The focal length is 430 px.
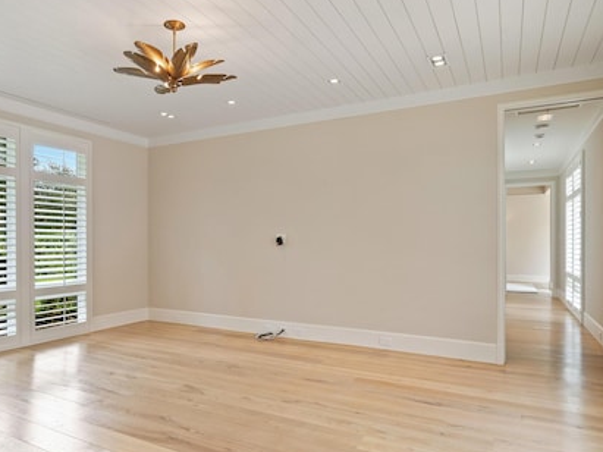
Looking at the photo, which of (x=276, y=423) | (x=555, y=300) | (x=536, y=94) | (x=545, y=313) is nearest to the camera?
(x=276, y=423)

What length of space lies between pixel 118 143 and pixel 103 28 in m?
3.17

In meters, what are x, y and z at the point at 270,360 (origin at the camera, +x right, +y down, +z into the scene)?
(-0.34, 1.42, 4.47)

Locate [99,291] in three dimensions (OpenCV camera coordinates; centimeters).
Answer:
(-287, 93, 574)

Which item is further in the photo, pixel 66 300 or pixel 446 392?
pixel 66 300

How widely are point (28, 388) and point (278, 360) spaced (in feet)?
7.71

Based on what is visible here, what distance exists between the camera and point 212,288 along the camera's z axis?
613 centimetres

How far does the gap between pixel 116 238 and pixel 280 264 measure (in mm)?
2501

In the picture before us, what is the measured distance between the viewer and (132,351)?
4.61 m

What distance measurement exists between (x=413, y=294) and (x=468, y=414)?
1.87m

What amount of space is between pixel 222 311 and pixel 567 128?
5477 millimetres

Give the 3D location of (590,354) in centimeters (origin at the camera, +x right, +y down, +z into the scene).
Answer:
(312, 142, 506)

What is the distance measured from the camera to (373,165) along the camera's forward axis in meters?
5.22

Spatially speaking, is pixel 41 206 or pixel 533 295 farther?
pixel 533 295

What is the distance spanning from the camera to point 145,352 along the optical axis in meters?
4.58

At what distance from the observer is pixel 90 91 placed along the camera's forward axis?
453 centimetres

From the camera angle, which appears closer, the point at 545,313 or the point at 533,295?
the point at 545,313

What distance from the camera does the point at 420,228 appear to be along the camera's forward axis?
196 inches

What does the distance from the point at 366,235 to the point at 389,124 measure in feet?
4.29

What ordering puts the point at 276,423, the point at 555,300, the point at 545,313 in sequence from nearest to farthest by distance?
the point at 276,423, the point at 545,313, the point at 555,300

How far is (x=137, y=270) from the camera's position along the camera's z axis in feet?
21.0

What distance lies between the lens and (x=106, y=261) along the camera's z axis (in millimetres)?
5882

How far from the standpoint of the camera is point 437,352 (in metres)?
4.80
